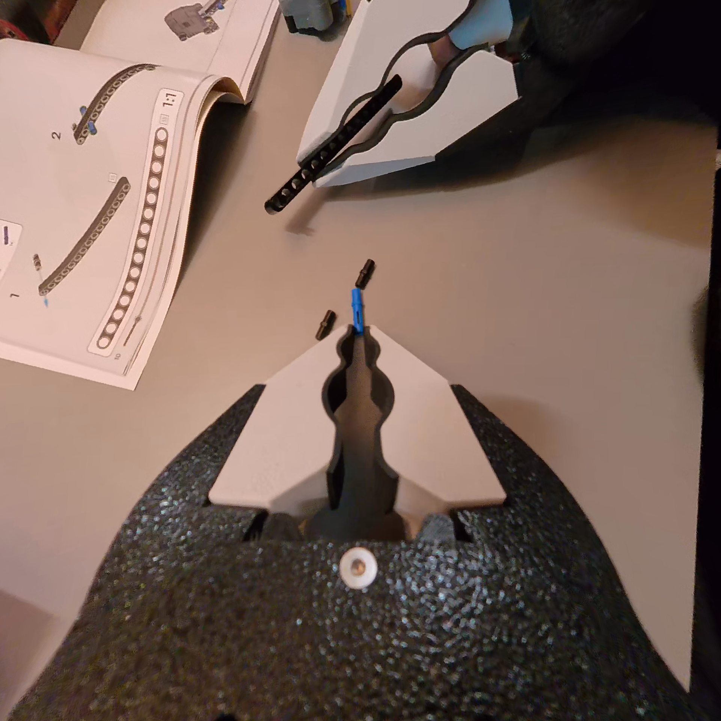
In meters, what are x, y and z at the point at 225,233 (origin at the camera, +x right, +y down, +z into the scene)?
(-0.077, -0.072, 0.171)

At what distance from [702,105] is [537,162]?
107mm

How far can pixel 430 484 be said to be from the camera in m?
0.067

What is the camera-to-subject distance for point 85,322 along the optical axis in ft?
0.523

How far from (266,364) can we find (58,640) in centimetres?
14.0

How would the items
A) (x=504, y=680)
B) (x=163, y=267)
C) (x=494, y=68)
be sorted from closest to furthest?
(x=504, y=680) < (x=494, y=68) < (x=163, y=267)

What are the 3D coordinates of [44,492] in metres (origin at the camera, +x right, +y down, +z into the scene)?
(-0.146, 0.061, 0.140)

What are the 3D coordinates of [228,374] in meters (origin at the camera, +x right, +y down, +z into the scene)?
(-0.066, 0.007, 0.151)

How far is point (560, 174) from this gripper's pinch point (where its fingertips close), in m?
0.148

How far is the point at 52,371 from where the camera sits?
154 millimetres

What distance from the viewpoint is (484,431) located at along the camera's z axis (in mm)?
80

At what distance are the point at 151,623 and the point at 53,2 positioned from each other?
37.7cm

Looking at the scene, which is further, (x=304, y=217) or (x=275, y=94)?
(x=275, y=94)

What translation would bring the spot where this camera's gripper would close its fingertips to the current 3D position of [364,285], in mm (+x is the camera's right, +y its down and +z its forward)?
(2, -26, 8)

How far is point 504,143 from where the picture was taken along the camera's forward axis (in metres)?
0.180

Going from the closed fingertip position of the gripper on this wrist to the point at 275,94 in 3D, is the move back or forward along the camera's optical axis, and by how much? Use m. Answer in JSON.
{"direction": "forward", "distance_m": 0.043}

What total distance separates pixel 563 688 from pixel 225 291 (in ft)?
0.581

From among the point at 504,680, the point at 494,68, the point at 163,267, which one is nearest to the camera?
the point at 504,680

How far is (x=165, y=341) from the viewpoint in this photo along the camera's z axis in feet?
0.514

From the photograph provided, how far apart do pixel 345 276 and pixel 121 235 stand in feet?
0.403

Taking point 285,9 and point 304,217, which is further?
point 285,9

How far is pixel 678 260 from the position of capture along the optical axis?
157 mm

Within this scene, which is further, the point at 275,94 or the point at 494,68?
the point at 275,94

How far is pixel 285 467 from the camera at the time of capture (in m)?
0.071

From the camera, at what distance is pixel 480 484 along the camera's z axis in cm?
6.8

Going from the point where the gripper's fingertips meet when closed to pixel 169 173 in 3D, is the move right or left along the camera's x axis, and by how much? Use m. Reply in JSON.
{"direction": "left", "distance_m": 0.100}

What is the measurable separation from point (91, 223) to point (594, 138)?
11.44 inches
